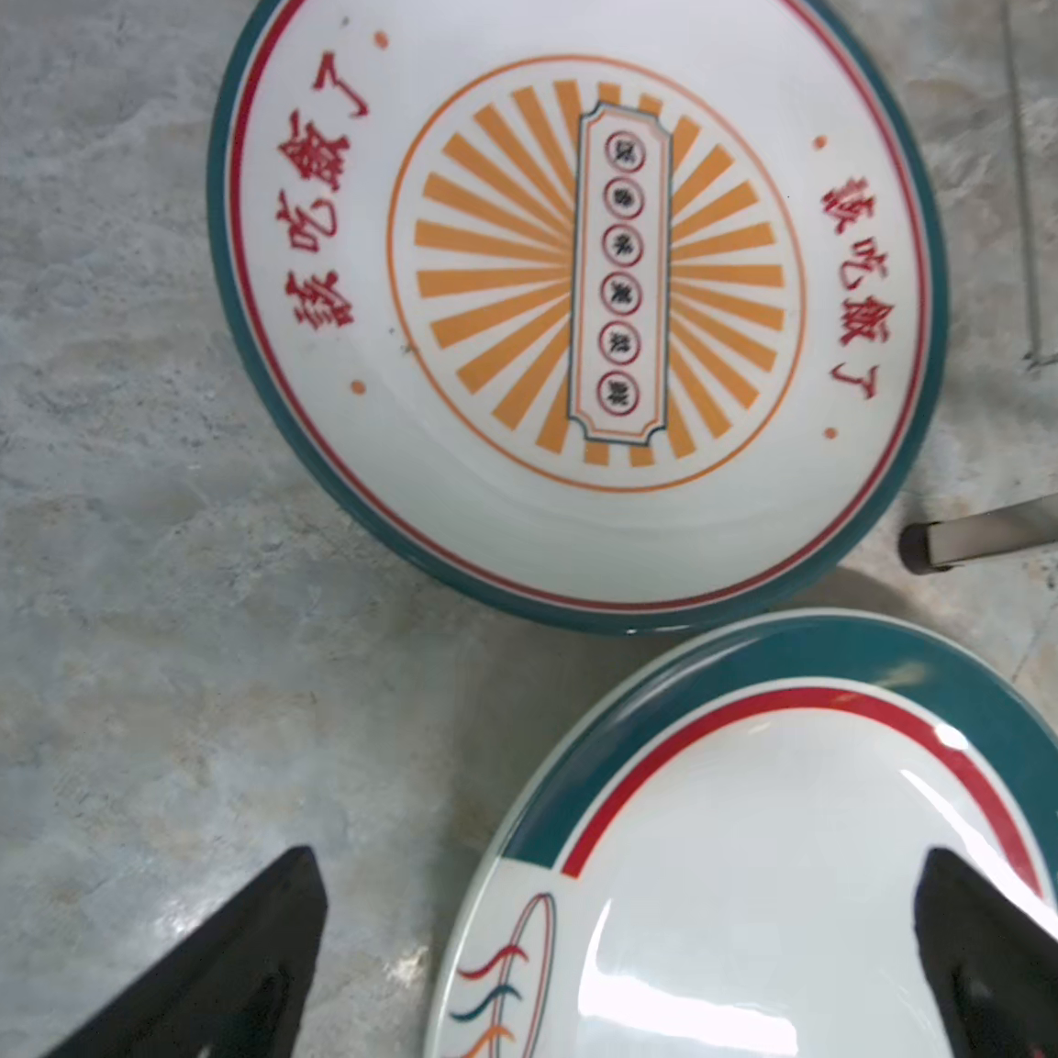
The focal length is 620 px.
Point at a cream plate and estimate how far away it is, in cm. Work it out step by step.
Pixel: (572, 215)
Opposite edges: (223, 293), (946, 293)
Span in pixels = 946 - 223 = 723 px
True span ≈ 19.4 cm
Depth = focal length · true span / span in pixels = 620 · 19.4 / 723 = 16.6 cm
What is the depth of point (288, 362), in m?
0.14
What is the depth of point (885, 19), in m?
0.23
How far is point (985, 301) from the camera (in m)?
0.22
